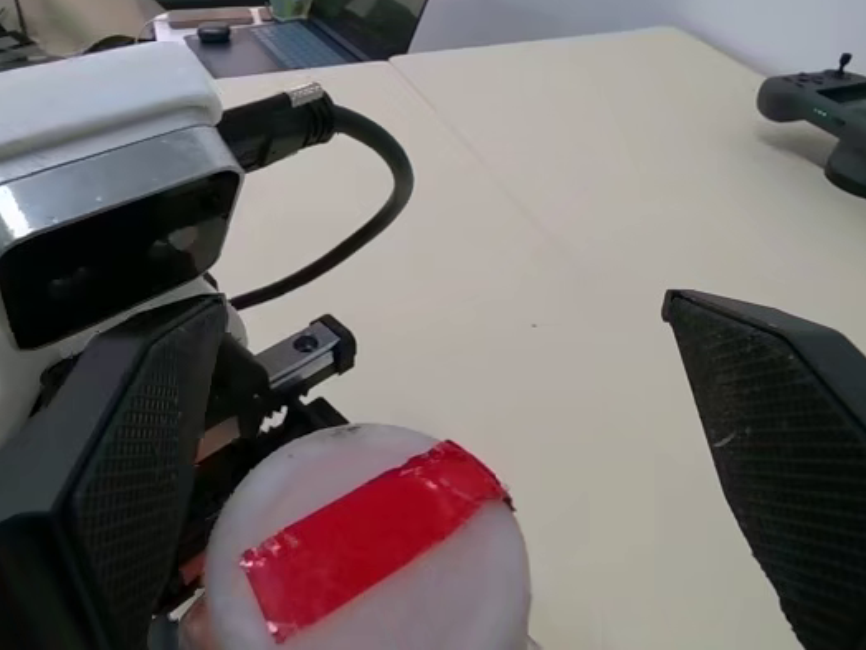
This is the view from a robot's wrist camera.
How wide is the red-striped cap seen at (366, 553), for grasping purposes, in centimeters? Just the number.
1.3
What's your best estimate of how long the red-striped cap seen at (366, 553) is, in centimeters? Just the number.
3.7
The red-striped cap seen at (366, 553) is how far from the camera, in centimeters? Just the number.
8.8
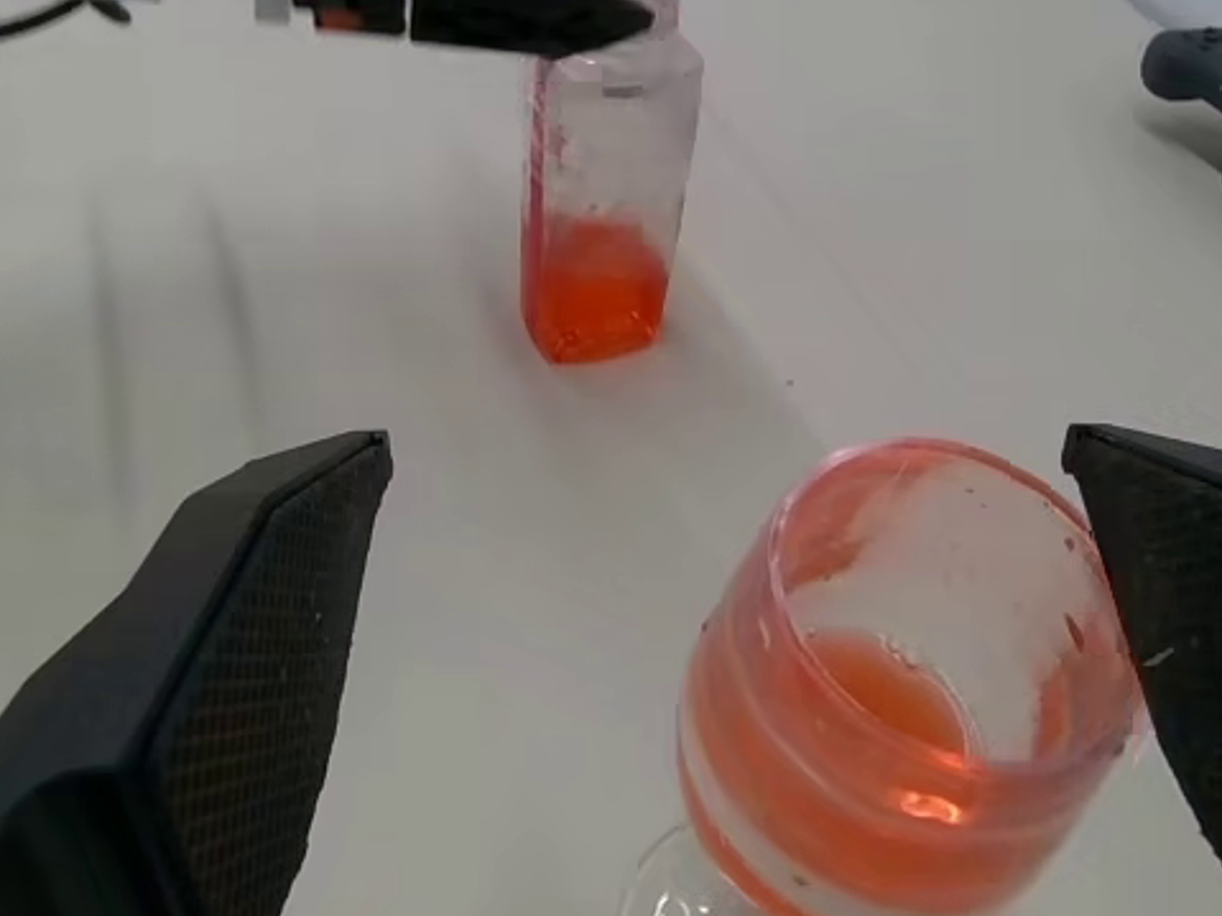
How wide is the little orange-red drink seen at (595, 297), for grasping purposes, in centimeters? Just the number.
5.5
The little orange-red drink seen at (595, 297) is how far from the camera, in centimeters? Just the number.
38.7
